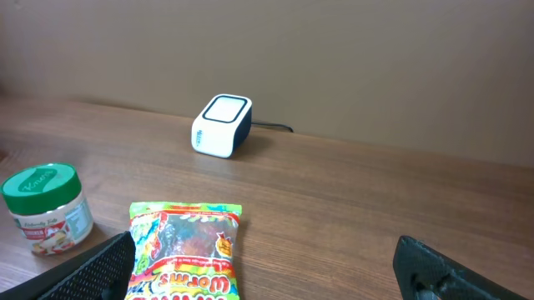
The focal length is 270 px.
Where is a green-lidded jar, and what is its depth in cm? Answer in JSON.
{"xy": [46, 207], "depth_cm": 27.4}
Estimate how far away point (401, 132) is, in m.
0.57
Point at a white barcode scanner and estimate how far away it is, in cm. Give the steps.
Pixel: (222, 125)
Edges: (196, 119), (250, 130)
Size in pixels = √((250 − 196)² + (130 − 119)²) = 55 px
True size ≈ 10.9 cm
Depth = focal length × true size / size in pixels = 270 × 10.9 / 55 = 53.5 cm
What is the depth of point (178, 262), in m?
0.26
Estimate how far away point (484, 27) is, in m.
0.45
